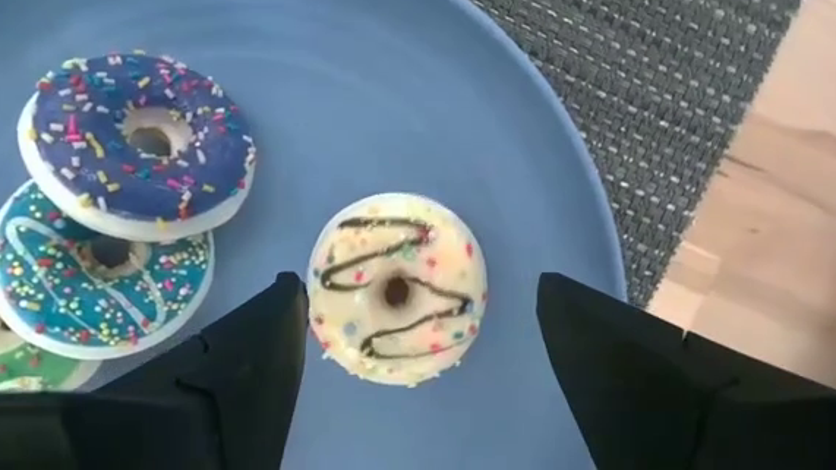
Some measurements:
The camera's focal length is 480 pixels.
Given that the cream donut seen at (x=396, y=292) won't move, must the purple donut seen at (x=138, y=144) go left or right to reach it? Right
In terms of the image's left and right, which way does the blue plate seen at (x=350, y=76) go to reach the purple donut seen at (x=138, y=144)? Left
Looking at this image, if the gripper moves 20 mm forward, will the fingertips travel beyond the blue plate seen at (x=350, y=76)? No
